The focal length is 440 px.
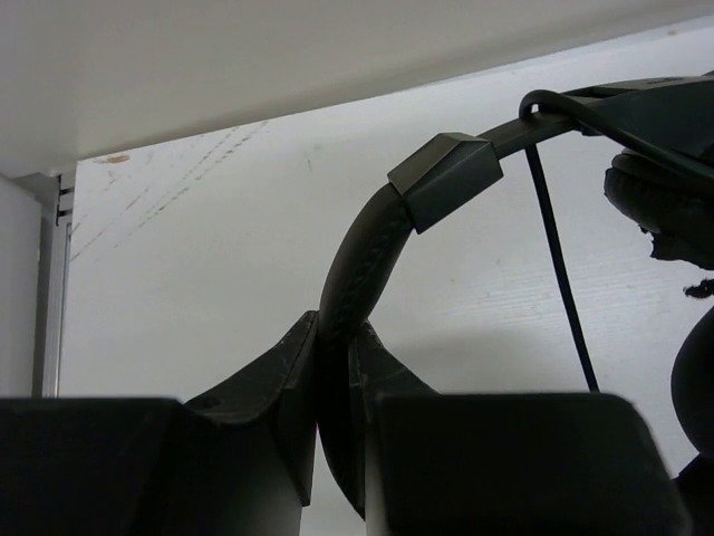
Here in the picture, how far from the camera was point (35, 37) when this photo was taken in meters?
0.36

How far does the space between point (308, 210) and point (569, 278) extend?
0.844 ft

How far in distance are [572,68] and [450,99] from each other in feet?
0.41

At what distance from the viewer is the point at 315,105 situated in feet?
1.58

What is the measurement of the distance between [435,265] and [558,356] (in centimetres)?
13.3

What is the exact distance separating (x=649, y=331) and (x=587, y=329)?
0.05 meters

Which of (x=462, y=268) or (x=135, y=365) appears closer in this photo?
(x=462, y=268)

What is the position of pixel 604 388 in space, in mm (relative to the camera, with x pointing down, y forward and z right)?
(95, 360, 203)

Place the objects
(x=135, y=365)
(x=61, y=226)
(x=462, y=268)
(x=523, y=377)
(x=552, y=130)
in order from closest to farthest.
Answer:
(x=552, y=130) → (x=523, y=377) → (x=462, y=268) → (x=135, y=365) → (x=61, y=226)

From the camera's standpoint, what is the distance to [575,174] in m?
0.41

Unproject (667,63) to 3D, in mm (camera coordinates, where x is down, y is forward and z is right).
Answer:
(-203, 416, 297)

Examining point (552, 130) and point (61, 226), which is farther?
point (61, 226)

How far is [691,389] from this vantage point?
0.16 m

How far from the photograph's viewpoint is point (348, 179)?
45.0 cm

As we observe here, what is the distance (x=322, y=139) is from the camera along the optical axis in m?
0.47

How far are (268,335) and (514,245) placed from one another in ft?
0.82

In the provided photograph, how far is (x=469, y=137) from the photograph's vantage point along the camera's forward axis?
0.12m

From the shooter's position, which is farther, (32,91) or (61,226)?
(61,226)

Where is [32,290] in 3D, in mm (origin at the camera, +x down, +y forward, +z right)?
(21, 542, -411)

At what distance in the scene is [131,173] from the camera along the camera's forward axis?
50.3cm

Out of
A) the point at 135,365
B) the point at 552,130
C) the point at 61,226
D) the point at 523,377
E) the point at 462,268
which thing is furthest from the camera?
the point at 61,226

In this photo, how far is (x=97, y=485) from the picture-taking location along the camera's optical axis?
0.105 feet

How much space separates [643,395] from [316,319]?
344 millimetres
